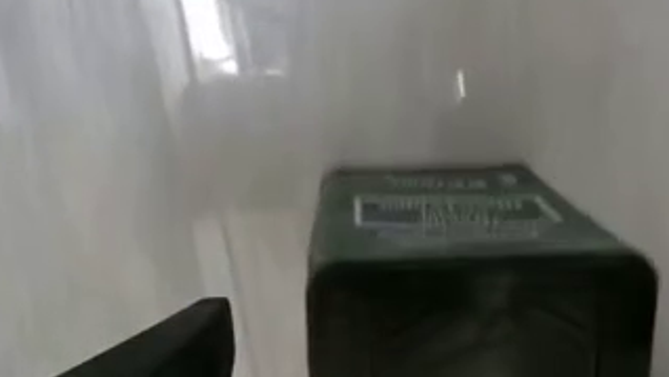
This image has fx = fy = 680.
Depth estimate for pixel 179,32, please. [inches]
About 7.4 in
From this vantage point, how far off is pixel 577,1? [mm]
About 182 mm
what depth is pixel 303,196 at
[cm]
About 19.6 cm
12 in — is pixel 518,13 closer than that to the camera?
Yes
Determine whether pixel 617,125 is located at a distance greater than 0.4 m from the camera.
No
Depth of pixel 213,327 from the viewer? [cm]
About 9.9 cm
